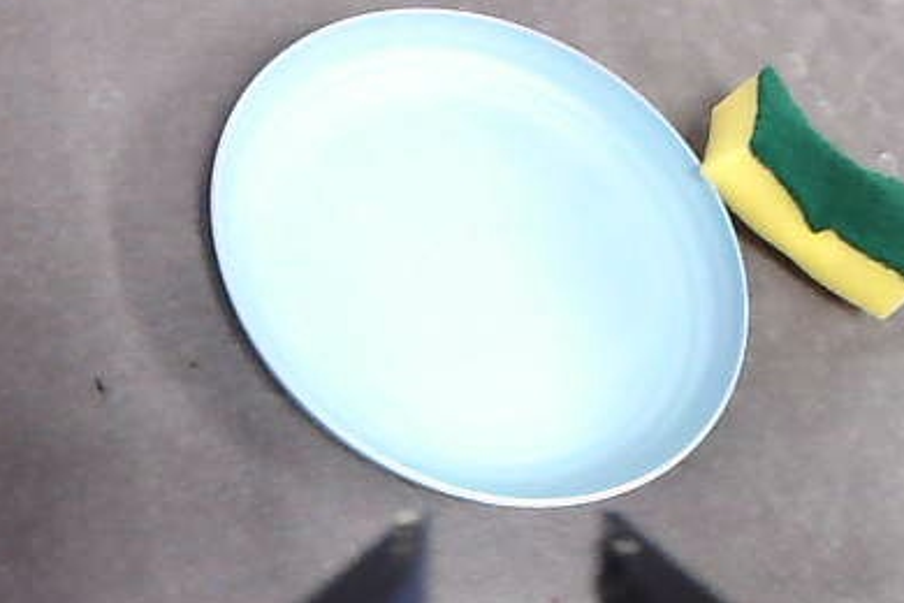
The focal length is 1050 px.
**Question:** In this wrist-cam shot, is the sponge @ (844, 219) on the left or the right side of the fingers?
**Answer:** right

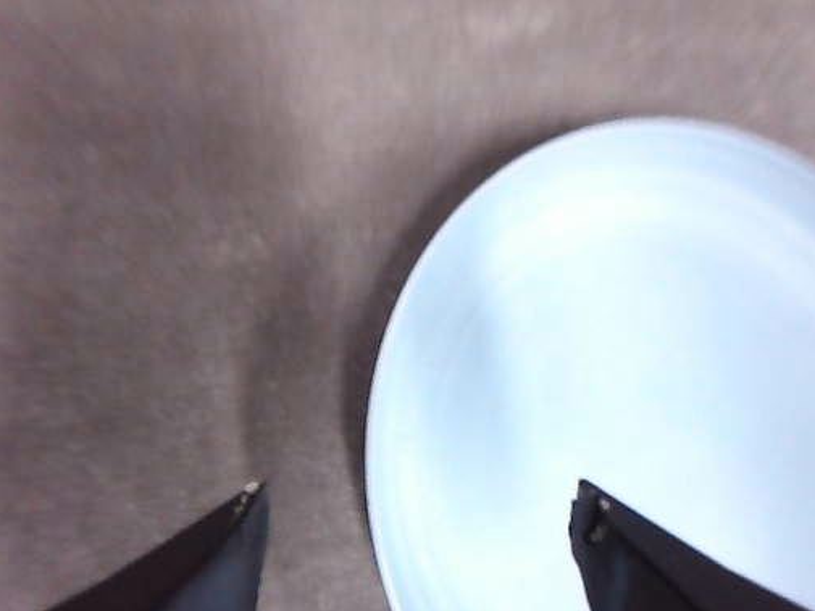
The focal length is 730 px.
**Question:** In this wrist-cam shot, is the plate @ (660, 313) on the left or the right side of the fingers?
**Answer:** right

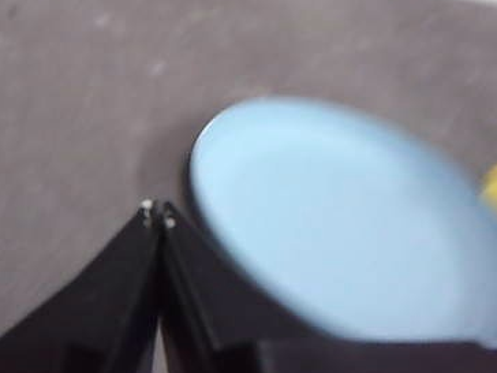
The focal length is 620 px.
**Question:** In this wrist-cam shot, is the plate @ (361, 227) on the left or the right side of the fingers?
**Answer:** right

